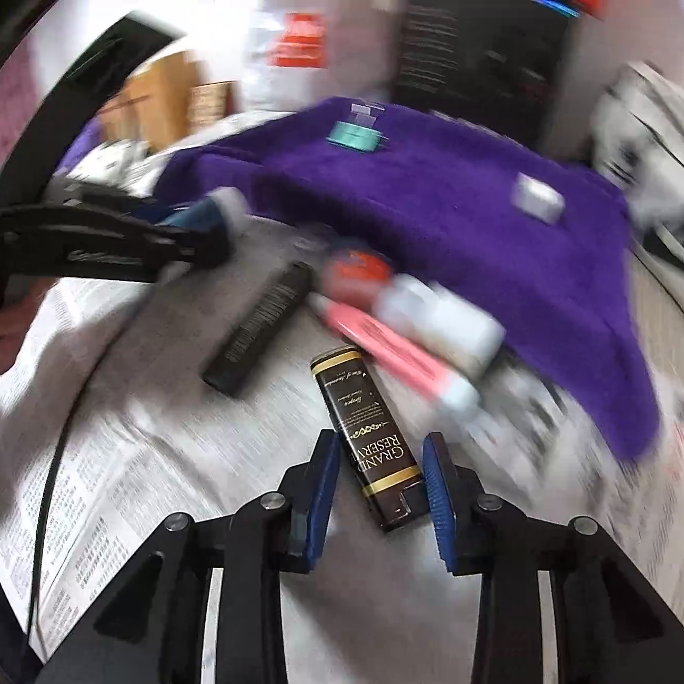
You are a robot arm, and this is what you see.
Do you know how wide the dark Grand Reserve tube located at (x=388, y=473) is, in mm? 21 millimetres.
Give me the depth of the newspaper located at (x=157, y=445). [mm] 114 millimetres.
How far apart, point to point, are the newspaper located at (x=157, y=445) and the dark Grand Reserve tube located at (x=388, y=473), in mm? 102 millimetres.
